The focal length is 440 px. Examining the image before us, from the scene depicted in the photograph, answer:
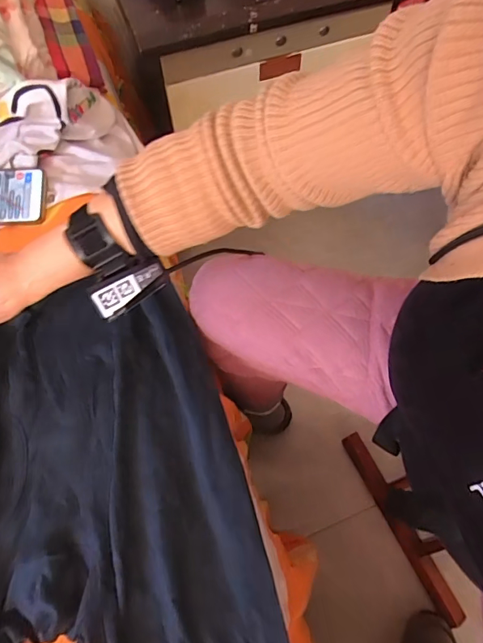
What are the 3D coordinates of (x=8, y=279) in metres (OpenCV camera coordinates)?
(-0.198, -0.036, 0.367)

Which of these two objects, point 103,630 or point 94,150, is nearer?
point 103,630

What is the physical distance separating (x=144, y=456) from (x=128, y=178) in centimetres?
25.5

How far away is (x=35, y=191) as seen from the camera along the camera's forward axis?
562 mm

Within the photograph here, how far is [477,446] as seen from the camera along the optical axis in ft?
0.907

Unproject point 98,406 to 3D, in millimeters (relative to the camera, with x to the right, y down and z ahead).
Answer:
(-142, 82, 436)

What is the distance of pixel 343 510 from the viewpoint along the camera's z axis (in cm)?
82.9

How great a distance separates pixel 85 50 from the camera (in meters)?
0.701

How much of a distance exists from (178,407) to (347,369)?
18.2 cm

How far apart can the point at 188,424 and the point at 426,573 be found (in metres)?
0.600

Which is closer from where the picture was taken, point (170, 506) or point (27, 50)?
point (170, 506)

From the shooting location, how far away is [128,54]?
89.8 cm

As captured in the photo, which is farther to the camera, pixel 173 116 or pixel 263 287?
pixel 173 116

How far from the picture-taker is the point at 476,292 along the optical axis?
0.260 metres

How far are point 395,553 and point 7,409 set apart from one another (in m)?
0.696

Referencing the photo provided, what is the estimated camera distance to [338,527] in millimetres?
819

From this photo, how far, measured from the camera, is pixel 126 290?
38.1 cm

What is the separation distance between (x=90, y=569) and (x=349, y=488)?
0.582m

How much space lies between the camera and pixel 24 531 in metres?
0.391

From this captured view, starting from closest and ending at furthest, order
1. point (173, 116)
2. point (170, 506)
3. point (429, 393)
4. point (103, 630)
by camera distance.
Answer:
point (429, 393) → point (103, 630) → point (170, 506) → point (173, 116)

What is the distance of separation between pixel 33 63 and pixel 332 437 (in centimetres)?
79.9

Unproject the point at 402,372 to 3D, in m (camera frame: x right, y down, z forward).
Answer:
(0.119, 0.036, 0.327)

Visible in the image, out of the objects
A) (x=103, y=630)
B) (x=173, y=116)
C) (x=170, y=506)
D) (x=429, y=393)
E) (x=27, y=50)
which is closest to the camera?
(x=429, y=393)
